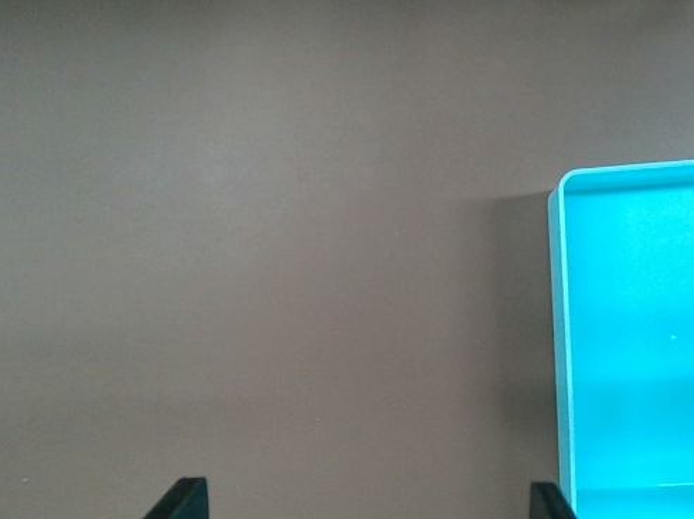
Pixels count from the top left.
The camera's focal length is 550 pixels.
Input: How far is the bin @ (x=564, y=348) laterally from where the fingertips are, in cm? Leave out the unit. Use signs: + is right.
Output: +14.0
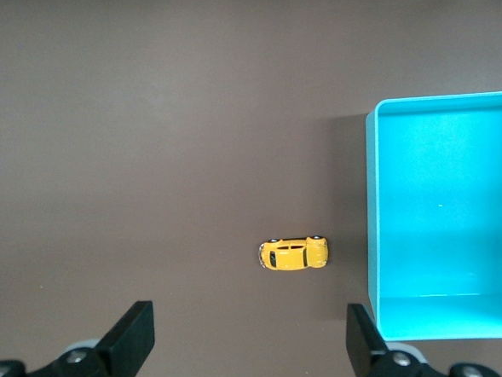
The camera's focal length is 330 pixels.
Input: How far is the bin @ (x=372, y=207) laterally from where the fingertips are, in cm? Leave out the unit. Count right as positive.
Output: +14.8
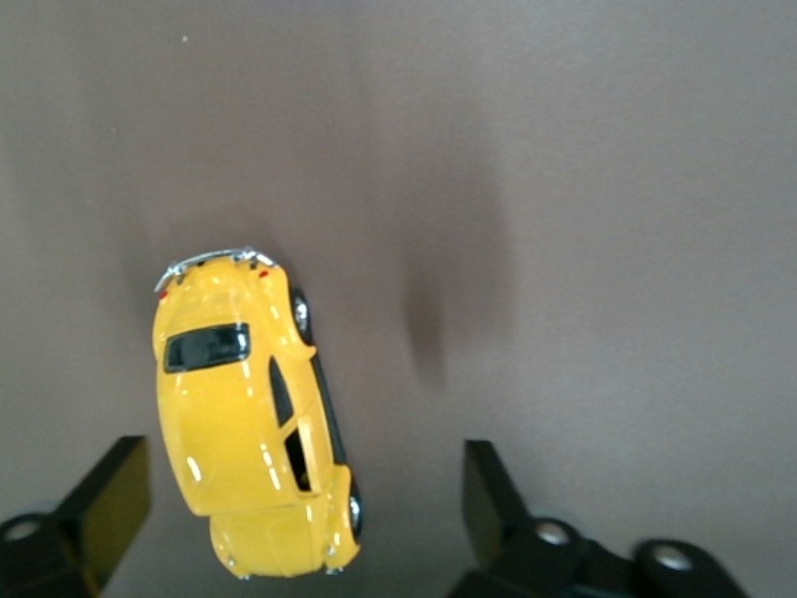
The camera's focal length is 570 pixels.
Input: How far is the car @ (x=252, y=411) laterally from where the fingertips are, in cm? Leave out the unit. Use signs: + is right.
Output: -1.5
